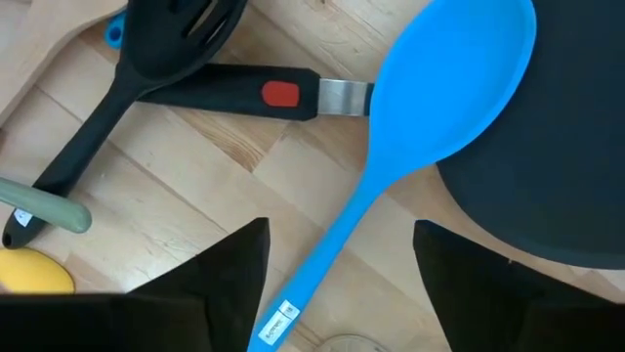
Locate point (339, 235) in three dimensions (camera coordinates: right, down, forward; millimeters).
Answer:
(15, 33, 181)

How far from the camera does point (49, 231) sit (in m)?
0.232

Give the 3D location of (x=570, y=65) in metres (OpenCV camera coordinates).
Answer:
(0.102, -0.045, 0.125)

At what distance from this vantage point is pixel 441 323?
0.085 meters

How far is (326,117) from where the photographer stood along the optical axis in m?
0.183

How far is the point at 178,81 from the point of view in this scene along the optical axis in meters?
0.170

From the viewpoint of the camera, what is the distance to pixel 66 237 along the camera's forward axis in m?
0.232

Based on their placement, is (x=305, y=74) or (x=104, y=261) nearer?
(x=305, y=74)

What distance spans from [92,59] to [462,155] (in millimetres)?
220

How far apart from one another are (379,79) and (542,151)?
78 mm

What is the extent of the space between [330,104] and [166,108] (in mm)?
103

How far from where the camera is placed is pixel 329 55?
0.173 m

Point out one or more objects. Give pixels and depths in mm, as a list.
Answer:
- blue silicone spoon [449, 88]: 144 mm

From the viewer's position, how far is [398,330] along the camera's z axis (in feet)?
0.705

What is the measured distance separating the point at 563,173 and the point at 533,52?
53 millimetres

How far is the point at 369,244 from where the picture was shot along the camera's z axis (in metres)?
0.201

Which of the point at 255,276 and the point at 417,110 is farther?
the point at 417,110

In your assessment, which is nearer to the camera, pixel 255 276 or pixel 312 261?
pixel 255 276
